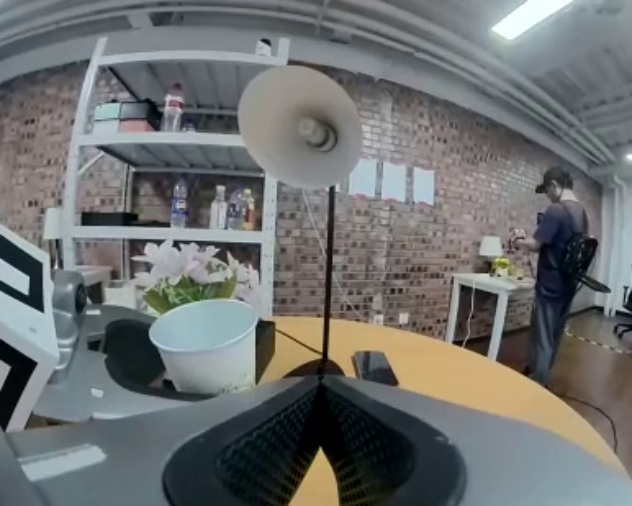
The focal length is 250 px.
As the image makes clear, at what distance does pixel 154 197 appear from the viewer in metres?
1.441

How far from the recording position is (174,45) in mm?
1376

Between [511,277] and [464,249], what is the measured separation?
1.696ft

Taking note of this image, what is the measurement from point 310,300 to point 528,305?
266.4cm

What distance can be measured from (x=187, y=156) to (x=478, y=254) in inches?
96.53

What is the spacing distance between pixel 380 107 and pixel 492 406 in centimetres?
200.7

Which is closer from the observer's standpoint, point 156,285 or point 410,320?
point 156,285

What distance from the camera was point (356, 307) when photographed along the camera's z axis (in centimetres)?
182.0

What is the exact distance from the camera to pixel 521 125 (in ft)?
6.965

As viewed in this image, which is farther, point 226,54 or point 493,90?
point 493,90

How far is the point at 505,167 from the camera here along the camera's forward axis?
2081mm

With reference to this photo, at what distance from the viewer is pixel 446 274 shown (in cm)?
198.0

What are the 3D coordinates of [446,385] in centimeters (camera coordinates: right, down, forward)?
(25.9, 26.6, 42.1)

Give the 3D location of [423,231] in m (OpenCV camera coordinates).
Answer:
(0.870, -0.175, 1.893)

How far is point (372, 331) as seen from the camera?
716mm

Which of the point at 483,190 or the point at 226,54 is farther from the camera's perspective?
the point at 483,190

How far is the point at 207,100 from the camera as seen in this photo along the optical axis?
4.427ft
